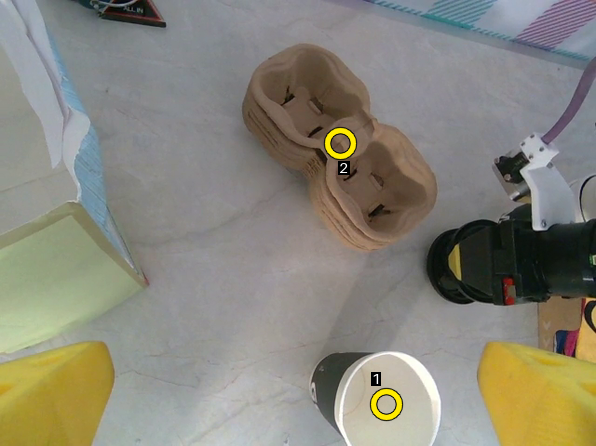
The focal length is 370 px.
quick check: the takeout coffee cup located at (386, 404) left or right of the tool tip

right

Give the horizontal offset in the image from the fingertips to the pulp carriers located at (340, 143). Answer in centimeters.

4.4 right

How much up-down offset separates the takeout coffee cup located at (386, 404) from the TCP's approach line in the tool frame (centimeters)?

23.8 down

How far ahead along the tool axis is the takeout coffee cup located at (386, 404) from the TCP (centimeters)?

17.0

